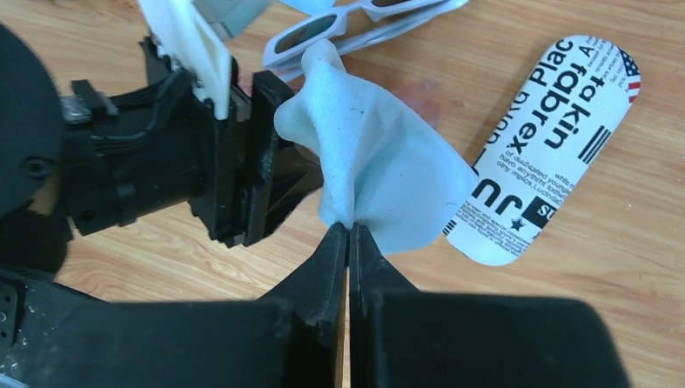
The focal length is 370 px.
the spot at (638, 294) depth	27 centimeters
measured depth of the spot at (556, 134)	22 centimeters
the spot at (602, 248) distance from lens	27 centimeters
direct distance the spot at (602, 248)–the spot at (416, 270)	13 centimeters
